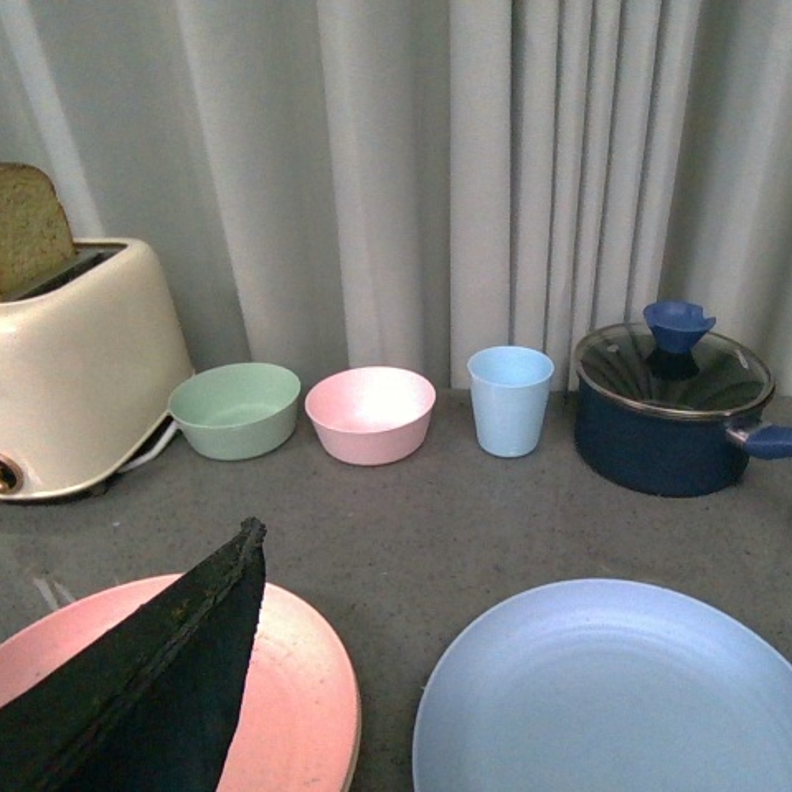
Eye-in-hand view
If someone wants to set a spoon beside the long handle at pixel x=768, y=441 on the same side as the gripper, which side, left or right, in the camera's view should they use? left
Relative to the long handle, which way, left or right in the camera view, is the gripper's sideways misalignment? left
